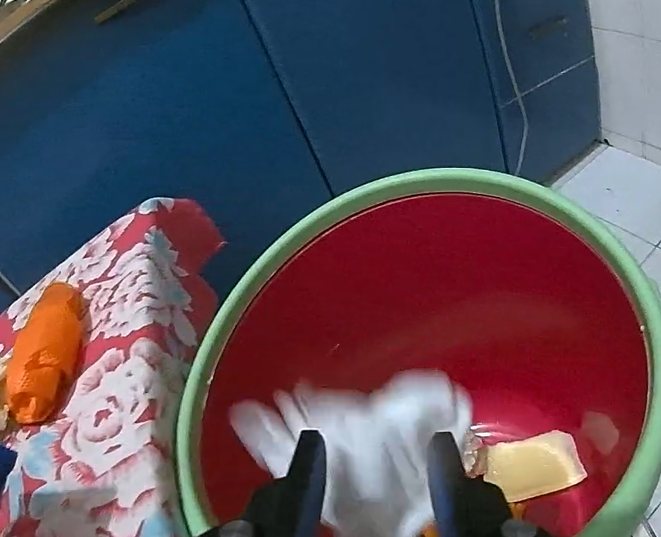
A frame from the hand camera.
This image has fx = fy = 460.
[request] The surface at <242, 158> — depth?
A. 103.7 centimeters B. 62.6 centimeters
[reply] B. 62.6 centimeters
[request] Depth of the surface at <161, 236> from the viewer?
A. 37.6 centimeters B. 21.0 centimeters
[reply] A. 37.6 centimeters
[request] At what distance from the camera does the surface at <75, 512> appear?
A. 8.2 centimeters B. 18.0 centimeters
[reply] B. 18.0 centimeters
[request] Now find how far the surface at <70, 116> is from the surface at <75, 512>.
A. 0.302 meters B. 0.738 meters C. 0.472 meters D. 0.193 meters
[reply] C. 0.472 meters
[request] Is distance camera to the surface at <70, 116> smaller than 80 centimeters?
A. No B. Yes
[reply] B. Yes
